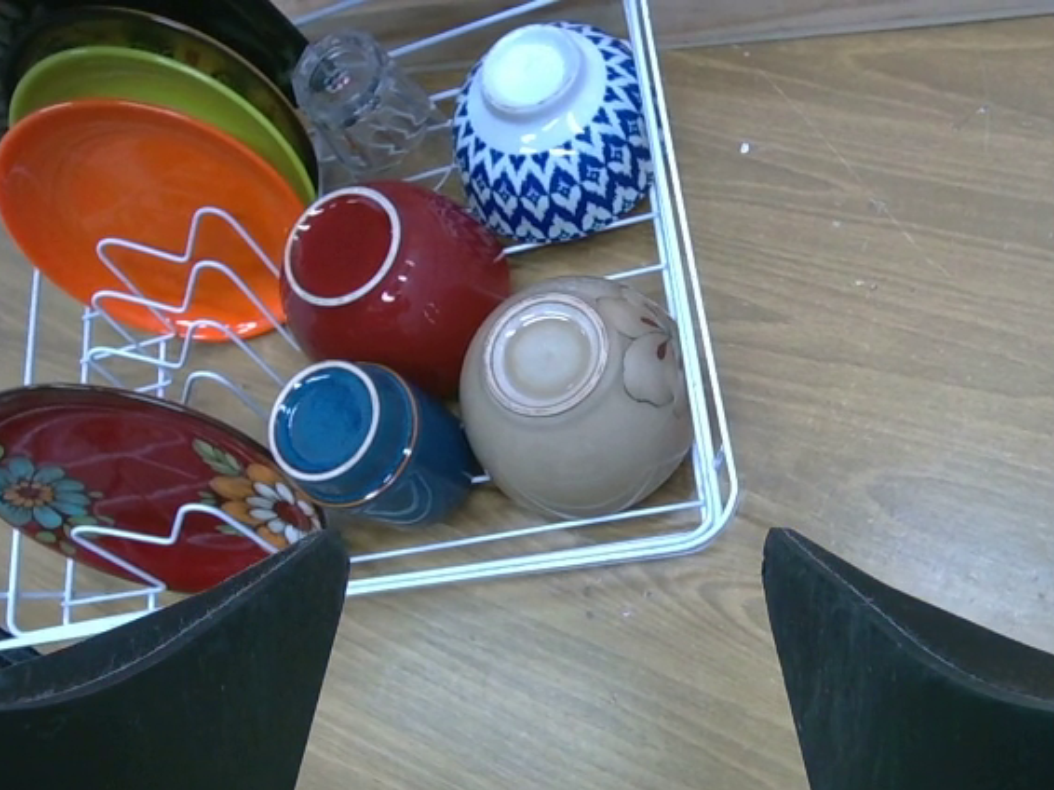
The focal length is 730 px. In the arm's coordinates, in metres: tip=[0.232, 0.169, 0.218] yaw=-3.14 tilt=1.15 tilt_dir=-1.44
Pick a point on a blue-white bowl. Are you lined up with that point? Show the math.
Blue-white bowl: at (548, 129)
Going straight down, the gripper lands at: (690, 603)
Gap right in the image ≈ -0.045 m
Gap up in the image ≈ 0.210 m
Image right, in the arm's axes = (cos(yaw), sin(yaw)) = (cos(-3.14), sin(-3.14)) = (-1.000, -0.002)
Image up, in the arm's axes = (-sin(yaw), cos(yaw)) = (0.002, -1.000)
Move = gap right × image right + gap up × image up = -0.045 × (-1.000, -0.002) + 0.210 × (0.002, -1.000) = (0.045, -0.210) m
Target = tip + move = (0.232, 0.169) + (0.045, -0.210) = (0.277, -0.041) m
Length of the move = √(0.045² + (-0.210)²) = 0.215 m
Lined up (within 0.02 m)? 0.215 ≥ 0.02, so no
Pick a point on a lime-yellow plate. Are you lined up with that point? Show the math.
Lime-yellow plate: at (88, 73)
Going straight down, the gripper lands at: (690, 603)
Gap right in the image ≈ -0.248 m
Gap up in the image ≈ 0.237 m
Image right, in the arm's axes = (cos(yaw), sin(yaw)) = (cos(-3.14), sin(-3.14)) = (-1.000, -0.002)
Image up, in the arm's axes = (-sin(yaw), cos(yaw)) = (0.002, -1.000)
Move = gap right × image right + gap up × image up = -0.248 × (-1.000, -0.002) + 0.237 × (0.002, -1.000) = (0.248, -0.237) m
Target = tip + move = (0.232, 0.169) + (0.248, -0.237) = (0.480, -0.068) m
Length of the move = √(0.248² + (-0.237)²) = 0.343 m
Lined up (within 0.02 m)? 0.343 ≥ 0.02, so no
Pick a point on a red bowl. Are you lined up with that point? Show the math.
Red bowl: at (395, 278)
Going straight down, the gripper lands at: (690, 603)
Gap right in the image ≈ -0.111 m
Gap up in the image ≈ 0.138 m
Image right, in the arm's axes = (cos(yaw), sin(yaw)) = (cos(-3.14), sin(-3.14)) = (-1.000, -0.002)
Image up, in the arm's axes = (-sin(yaw), cos(yaw)) = (0.002, -1.000)
Move = gap right × image right + gap up × image up = -0.111 × (-1.000, -0.002) + 0.138 × (0.002, -1.000) = (0.111, -0.138) m
Target = tip + move = (0.232, 0.169) + (0.111, -0.138) = (0.343, 0.031) m
Length of the move = √(0.111² + (-0.138)²) = 0.177 m
Lined up (within 0.02 m)? 0.177 ≥ 0.02, so no
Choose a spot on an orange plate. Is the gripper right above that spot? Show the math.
Orange plate: at (94, 168)
Going straight down, the gripper lands at: (690, 603)
Gap right in the image ≈ -0.262 m
Gap up in the image ≈ 0.205 m
Image right, in the arm's axes = (cos(yaw), sin(yaw)) = (cos(-3.14), sin(-3.14)) = (-1.000, -0.002)
Image up, in the arm's axes = (-sin(yaw), cos(yaw)) = (0.002, -1.000)
Move = gap right × image right + gap up × image up = -0.262 × (-1.000, -0.002) + 0.205 × (0.002, -1.000) = (0.262, -0.204) m
Target = tip + move = (0.232, 0.169) + (0.262, -0.204) = (0.494, -0.035) m
Length of the move = √(0.262² + (-0.204)²) = 0.332 m
Lined up (within 0.02 m)? 0.332 ≥ 0.02, so no
